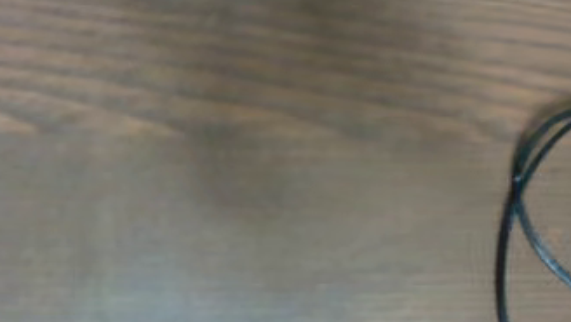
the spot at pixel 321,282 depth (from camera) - 30.4 centimetres
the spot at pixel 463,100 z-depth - 32.9 centimetres
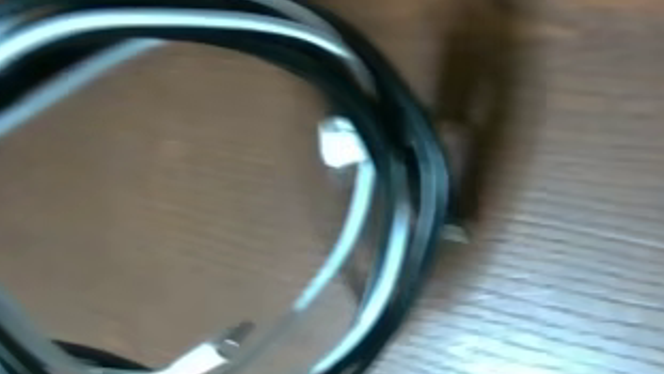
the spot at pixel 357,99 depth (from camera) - 16.9 centimetres
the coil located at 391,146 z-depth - 17.8 centimetres
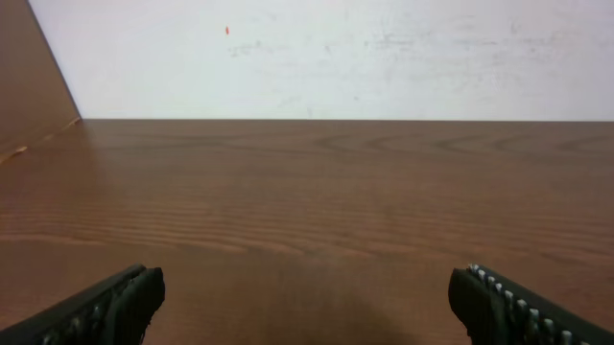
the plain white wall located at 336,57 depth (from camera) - 55.6 centimetres
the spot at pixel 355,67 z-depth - 56.2 centimetres
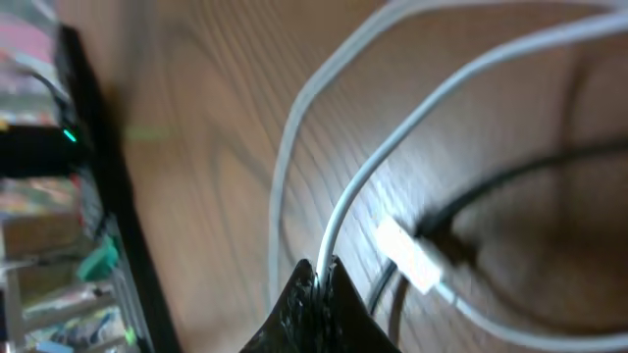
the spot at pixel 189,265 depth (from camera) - 26.0 centimetres
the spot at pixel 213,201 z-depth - 23.2 centimetres
